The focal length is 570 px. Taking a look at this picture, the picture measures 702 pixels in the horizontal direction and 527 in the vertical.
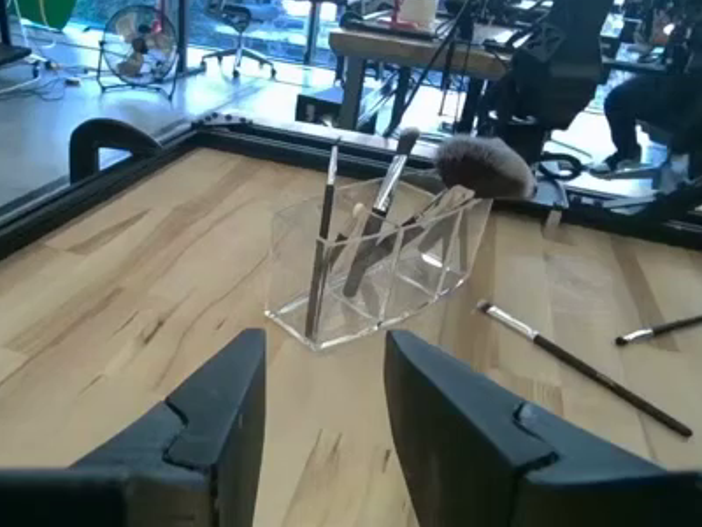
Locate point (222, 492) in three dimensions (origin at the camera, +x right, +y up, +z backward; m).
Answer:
(-0.014, -0.025, -0.062)

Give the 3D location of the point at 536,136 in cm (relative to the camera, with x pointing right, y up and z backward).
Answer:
(18.6, 13.0, -60.7)

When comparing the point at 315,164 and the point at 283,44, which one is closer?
the point at 315,164

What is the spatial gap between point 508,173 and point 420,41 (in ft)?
5.208

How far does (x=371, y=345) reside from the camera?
389mm

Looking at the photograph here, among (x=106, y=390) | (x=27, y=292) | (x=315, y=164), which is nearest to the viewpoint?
(x=106, y=390)

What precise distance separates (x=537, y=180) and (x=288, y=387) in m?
0.441

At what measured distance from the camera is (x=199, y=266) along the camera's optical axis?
1.455 ft

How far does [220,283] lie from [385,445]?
183 millimetres

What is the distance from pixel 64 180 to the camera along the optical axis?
2.553 meters

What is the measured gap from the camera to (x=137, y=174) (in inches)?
22.39

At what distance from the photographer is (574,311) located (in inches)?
18.54

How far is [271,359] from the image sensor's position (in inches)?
14.07

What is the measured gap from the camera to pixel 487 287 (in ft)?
1.589

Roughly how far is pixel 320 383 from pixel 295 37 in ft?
13.987

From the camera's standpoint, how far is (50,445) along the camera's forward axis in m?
0.267

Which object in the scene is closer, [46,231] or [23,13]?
[46,231]

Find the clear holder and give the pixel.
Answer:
(379, 262)
